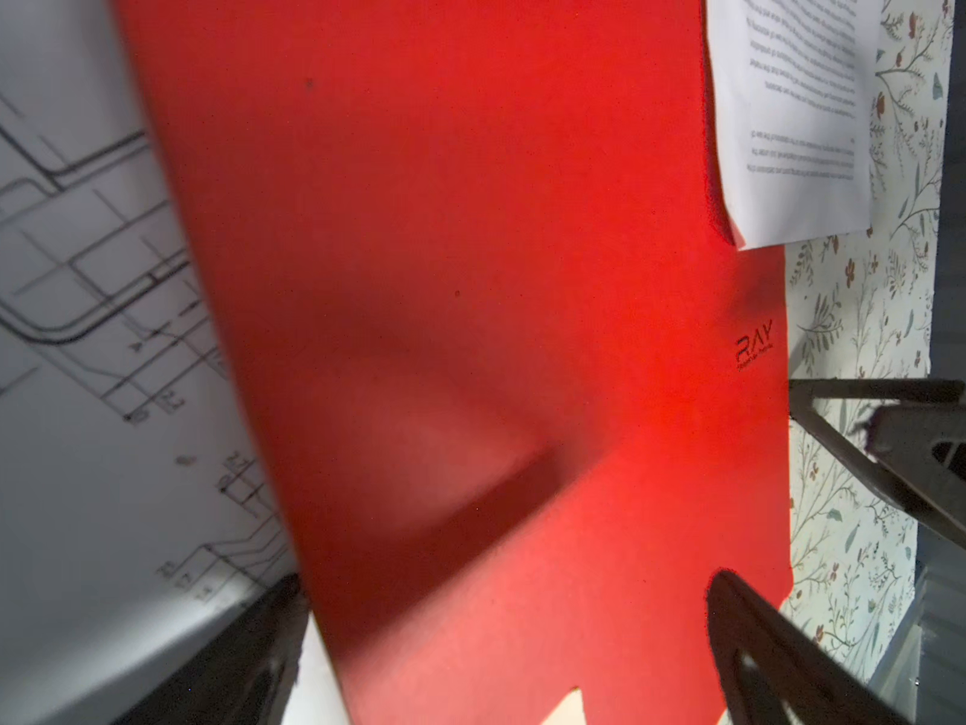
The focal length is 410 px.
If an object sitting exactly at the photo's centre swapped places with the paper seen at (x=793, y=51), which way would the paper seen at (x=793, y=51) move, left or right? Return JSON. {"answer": "left"}
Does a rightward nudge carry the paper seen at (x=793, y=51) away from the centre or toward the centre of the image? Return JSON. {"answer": "away from the centre"}
